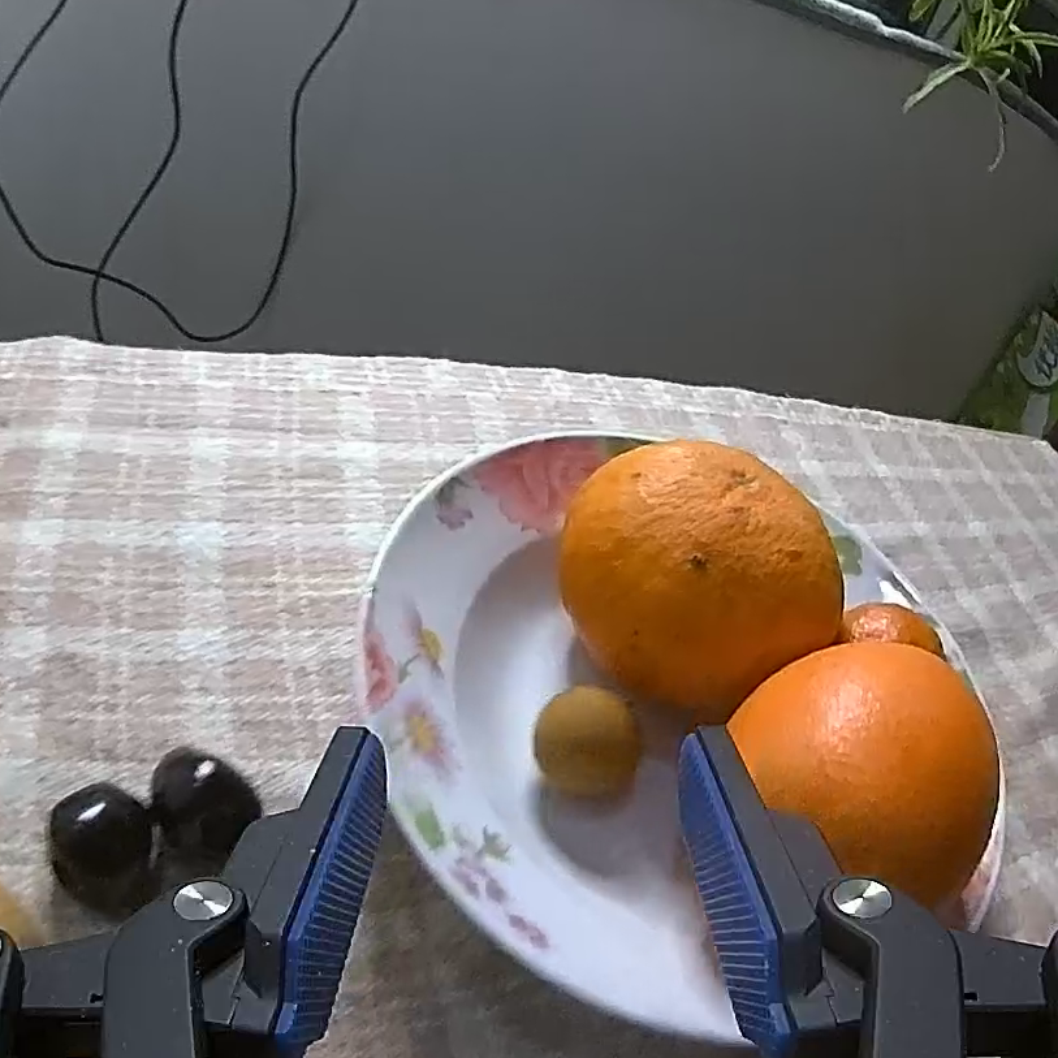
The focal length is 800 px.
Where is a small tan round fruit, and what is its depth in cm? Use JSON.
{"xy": [586, 742], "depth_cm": 17.3}
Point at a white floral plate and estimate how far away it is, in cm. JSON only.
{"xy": [417, 614], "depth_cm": 18.3}
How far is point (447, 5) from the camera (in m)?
0.43
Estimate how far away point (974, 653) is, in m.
0.28
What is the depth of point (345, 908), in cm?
9.1
